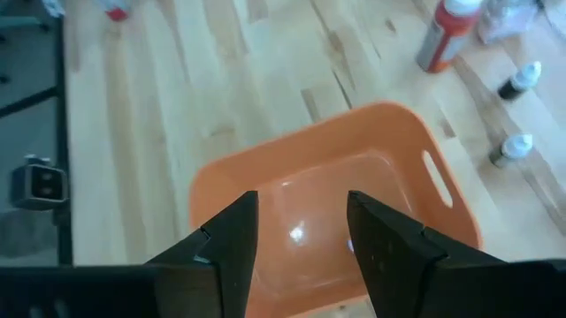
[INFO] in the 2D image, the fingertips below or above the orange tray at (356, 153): Below
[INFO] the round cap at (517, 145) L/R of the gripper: Right
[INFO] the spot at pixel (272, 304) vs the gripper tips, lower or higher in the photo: Lower
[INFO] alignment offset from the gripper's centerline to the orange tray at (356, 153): 7 cm right, 4 cm down
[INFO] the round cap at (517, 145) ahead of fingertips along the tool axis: 13 cm
